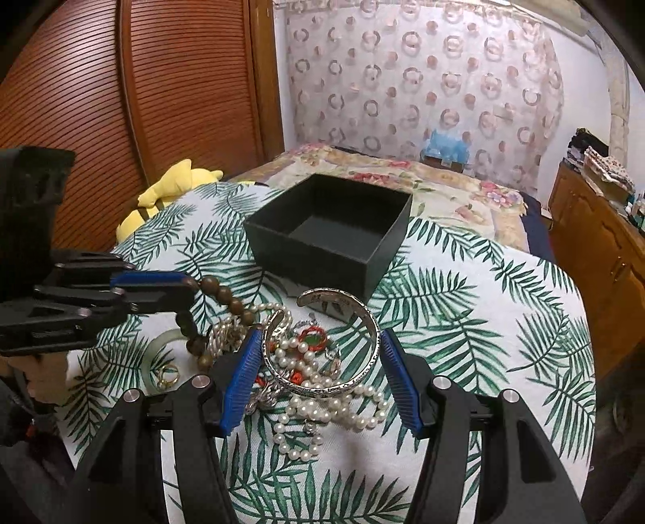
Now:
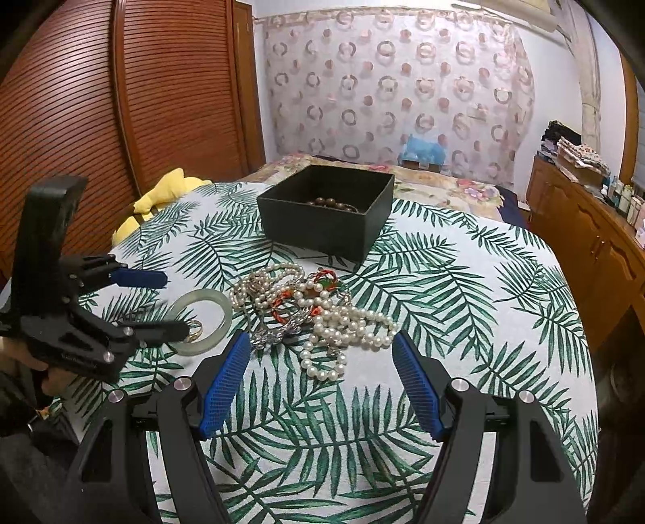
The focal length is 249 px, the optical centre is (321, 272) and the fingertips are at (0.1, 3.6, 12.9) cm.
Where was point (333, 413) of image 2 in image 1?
[301, 492]
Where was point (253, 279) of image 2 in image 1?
[233, 324]
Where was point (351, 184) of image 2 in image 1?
[362, 202]
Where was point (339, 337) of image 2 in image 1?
[318, 416]
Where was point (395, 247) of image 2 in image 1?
[404, 289]
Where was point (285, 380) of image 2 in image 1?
[257, 450]
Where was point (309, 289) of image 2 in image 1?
[292, 348]
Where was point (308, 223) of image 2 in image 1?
[301, 259]
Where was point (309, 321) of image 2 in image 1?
[286, 394]
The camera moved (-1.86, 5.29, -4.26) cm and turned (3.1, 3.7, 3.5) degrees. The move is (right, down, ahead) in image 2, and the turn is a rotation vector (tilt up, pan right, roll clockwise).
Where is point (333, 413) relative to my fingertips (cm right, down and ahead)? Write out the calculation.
Match in image 1: (301, 492)
Lens distortion: too large to triangulate
Depth by eye ≈ 14.5 cm
Right of the camera ≈ 0.8 cm
Down from the camera ≈ 9.3 cm
From the fingertips = (right, down, depth) - fingertips = (0.8, 9.3, 14.5) - (0.1, 3.6, 12.9) = (0.7, 5.7, 1.6) cm
Between the fingers? no
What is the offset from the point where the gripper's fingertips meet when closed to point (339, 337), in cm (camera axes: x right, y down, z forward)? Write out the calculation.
Match in image 1: (318, 416)
Lens distortion: too large to triangulate
Depth by eye ≈ 17.8 cm
Right of the camera ≈ 1.4 cm
Down from the camera ≈ 4.8 cm
From the fingertips = (right, down, depth) - fingertips = (1.4, 4.8, 17.8) - (0.1, 3.6, 12.9) = (1.3, 1.2, 4.9) cm
Between the fingers? no
